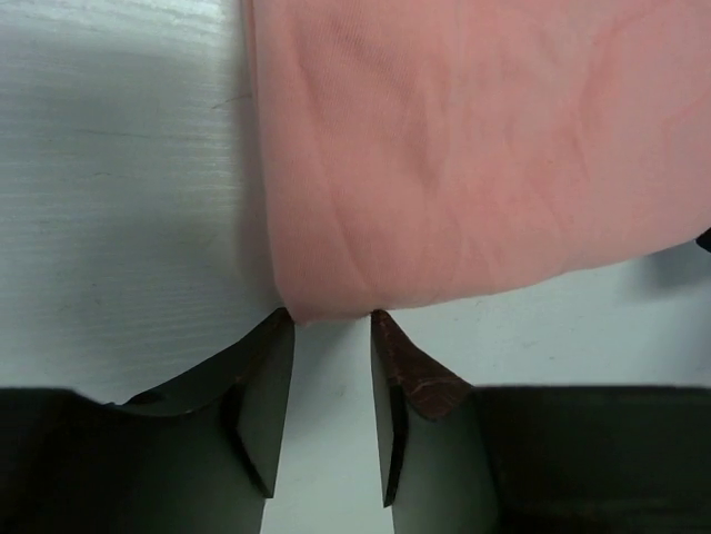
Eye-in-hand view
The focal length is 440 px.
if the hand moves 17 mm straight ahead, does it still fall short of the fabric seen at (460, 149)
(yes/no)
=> Yes.
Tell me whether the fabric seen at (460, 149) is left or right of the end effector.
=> Right.
